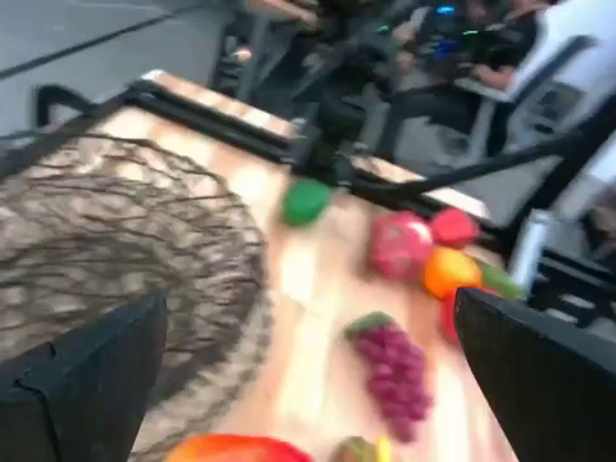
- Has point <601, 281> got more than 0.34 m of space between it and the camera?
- Yes.
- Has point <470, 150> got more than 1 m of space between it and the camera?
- Yes.
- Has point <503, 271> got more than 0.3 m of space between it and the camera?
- Yes.
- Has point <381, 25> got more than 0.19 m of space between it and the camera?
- Yes.
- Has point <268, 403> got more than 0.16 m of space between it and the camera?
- Yes.
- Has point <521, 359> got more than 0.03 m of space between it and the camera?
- Yes.
